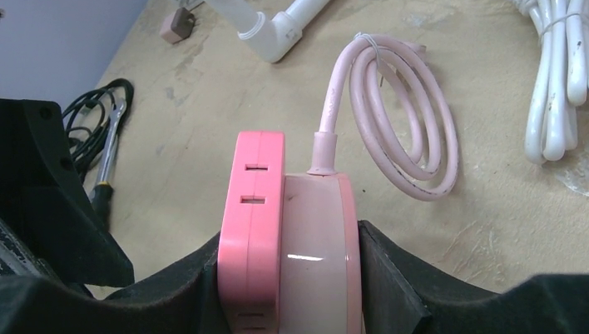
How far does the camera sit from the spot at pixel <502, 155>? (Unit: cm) Close to 21.5 centimetres.
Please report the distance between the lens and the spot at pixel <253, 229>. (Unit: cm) Close to 10.2 centimetres.
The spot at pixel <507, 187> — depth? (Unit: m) 0.206 metres, roughly.
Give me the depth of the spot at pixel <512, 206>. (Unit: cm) 20.1 centimetres from the camera.
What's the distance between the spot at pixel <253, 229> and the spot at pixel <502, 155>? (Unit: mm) Roughly 180 millimetres.
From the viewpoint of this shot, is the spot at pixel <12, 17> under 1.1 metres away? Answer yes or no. Yes
